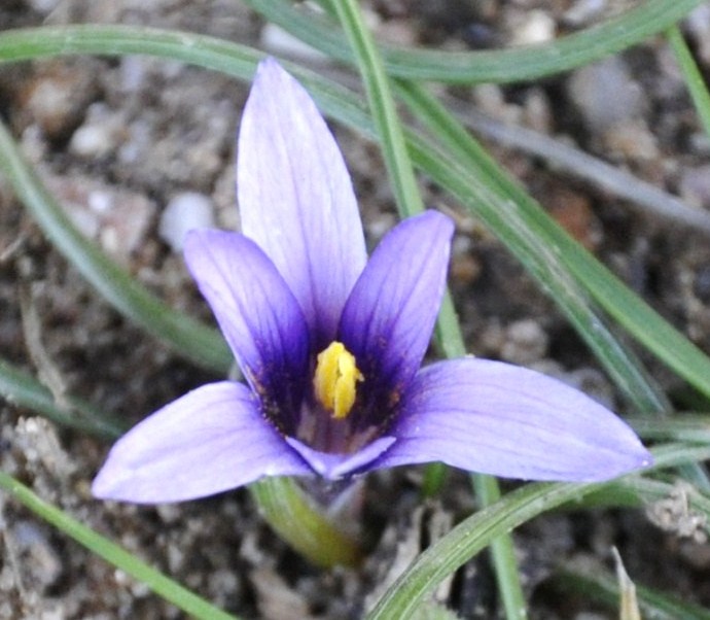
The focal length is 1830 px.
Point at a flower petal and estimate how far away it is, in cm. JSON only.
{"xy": [298, 197], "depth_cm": 6.8}
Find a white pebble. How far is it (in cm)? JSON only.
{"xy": [287, 44], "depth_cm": 8.7}
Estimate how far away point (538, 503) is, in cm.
7.0
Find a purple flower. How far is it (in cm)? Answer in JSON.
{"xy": [344, 344], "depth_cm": 7.0}
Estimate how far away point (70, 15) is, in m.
0.088
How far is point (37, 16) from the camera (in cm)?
8.9
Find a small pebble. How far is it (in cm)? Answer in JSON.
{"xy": [601, 91], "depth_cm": 9.0}
